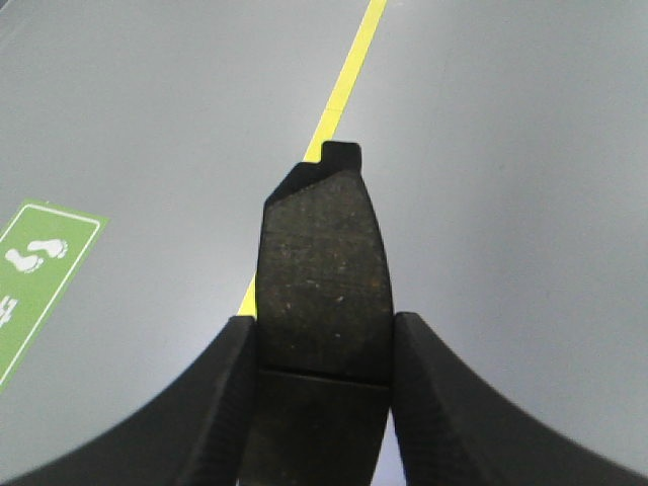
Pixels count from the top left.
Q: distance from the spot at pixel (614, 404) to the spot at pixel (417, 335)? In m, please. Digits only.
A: 1.09
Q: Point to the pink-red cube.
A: pink-red cube not visible
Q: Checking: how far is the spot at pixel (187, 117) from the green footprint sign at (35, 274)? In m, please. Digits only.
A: 0.61
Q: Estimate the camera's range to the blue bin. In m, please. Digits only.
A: no blue bin visible
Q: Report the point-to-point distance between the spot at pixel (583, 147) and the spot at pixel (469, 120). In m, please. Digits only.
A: 0.30
